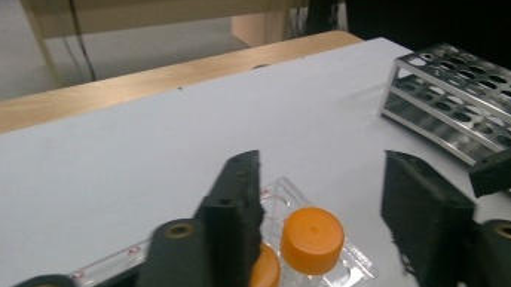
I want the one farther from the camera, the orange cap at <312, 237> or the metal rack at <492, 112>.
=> the metal rack
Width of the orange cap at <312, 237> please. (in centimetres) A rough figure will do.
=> 2 centimetres
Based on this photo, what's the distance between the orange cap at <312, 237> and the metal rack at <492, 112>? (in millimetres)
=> 268 millimetres
